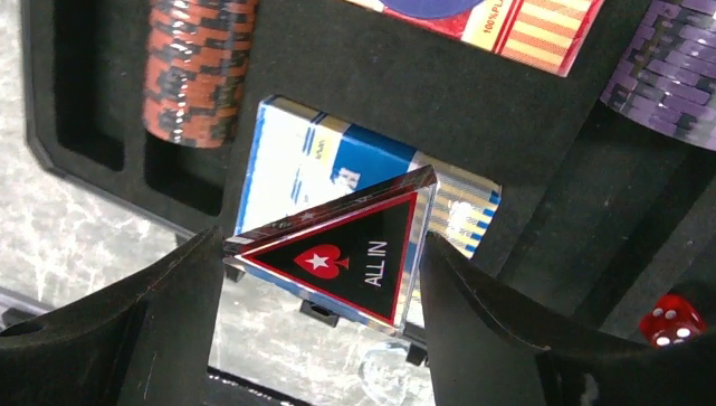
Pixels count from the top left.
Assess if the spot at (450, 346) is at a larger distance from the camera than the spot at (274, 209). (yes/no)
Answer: No
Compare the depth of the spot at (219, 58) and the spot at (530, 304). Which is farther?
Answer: The spot at (219, 58)
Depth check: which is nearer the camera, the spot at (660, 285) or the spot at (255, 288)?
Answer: The spot at (660, 285)
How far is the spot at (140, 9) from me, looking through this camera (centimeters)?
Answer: 17.8 cm
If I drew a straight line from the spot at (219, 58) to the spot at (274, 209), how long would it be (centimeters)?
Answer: 6.0 cm
